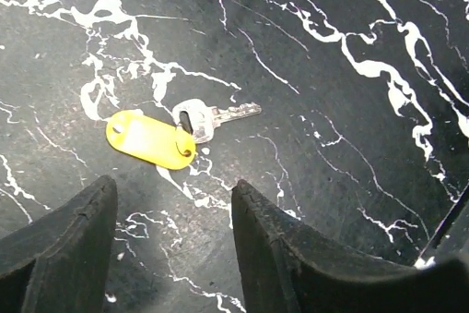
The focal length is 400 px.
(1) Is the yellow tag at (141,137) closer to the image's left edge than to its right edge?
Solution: Yes.
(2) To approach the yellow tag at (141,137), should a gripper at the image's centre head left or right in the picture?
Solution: Left.
